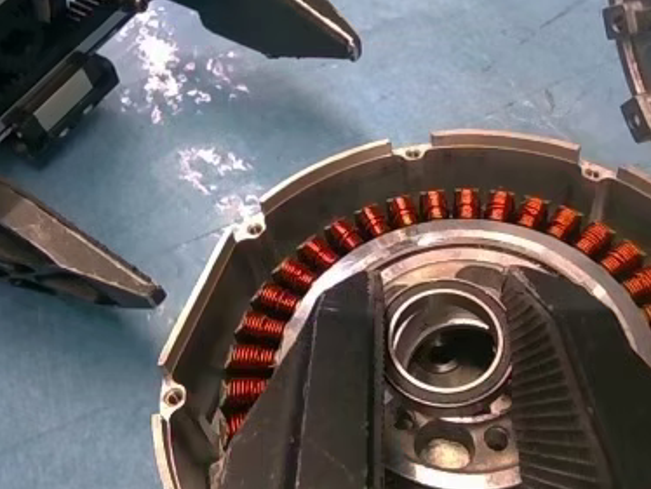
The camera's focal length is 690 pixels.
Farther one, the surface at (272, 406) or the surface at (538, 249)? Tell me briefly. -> The surface at (538, 249), I'd say.
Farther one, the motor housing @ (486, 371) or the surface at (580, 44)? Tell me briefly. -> The surface at (580, 44), I'd say.
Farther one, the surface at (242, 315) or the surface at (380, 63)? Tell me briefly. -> The surface at (380, 63), I'd say.
